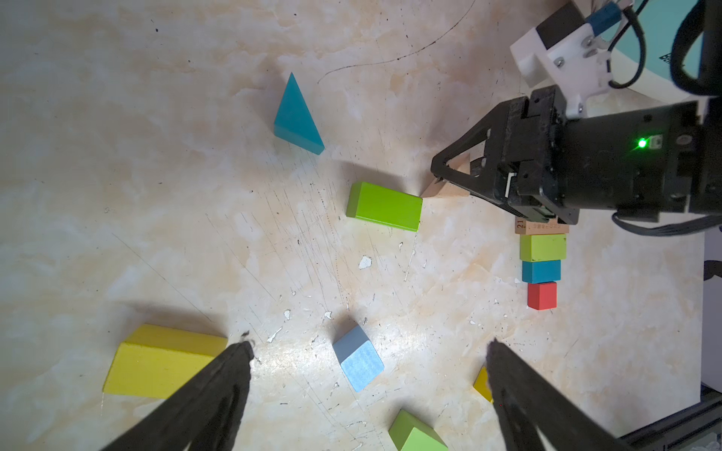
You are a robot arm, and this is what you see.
**Question:** If you rotated this photo by 180 degrees, would the teal wedge be the higher of the two, compared with the green brick near x=384, y=206?
**Answer:** no

**Question:** In the camera's view, would moving the gripper a little to the right bring it sideways nearer to the teal wedge?
**Answer:** no

**Question:** Which direction, right or left, do you sweep the teal wedge to get it closer to the gripper, as the camera sees it?
**Answer:** right

**Question:** Viewing this photo on a small screen that starts at the top and scrolls down, which of the teal wedge or the green brick near x=384, y=206 comes into view first?
**Answer:** the teal wedge

